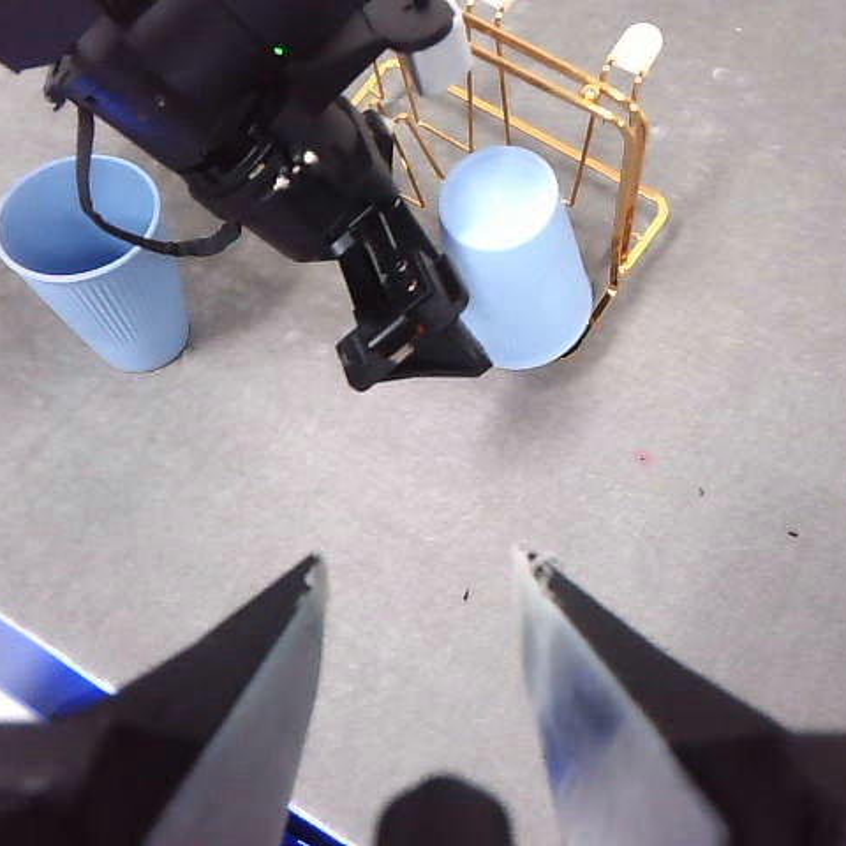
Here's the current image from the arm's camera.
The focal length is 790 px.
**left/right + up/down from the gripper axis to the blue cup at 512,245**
Right by 32 mm and up by 23 mm

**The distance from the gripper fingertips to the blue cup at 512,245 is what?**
Around 206 mm

